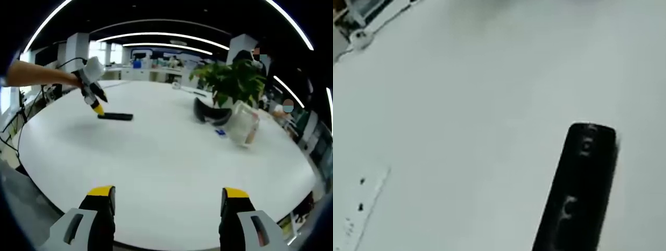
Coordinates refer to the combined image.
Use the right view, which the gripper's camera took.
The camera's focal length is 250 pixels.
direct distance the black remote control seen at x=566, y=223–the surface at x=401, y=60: 381 mm
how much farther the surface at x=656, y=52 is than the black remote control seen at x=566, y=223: 62 mm
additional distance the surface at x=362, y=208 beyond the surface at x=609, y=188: 91 mm
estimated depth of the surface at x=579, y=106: 209 mm
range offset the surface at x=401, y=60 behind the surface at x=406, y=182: 161 mm
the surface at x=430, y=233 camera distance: 199 mm
